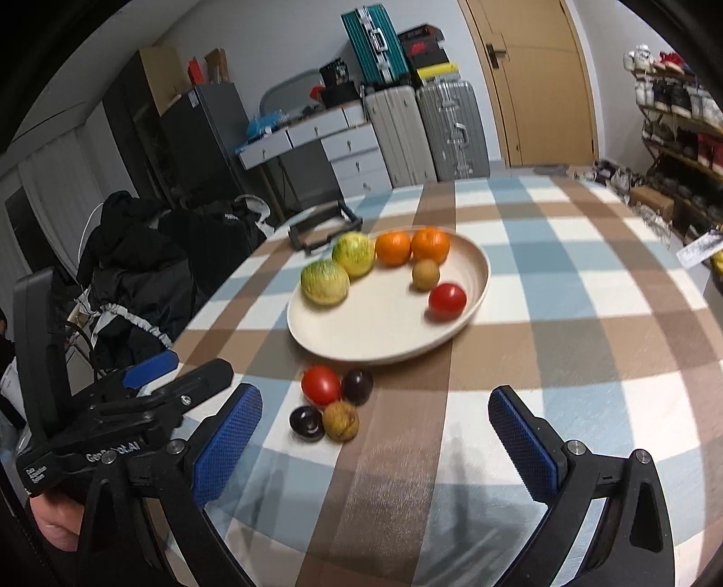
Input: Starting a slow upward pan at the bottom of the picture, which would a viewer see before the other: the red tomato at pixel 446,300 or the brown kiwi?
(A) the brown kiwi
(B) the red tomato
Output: (A) the brown kiwi
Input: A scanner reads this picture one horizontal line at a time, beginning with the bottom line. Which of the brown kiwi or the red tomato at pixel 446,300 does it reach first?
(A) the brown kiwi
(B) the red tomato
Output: (A) the brown kiwi
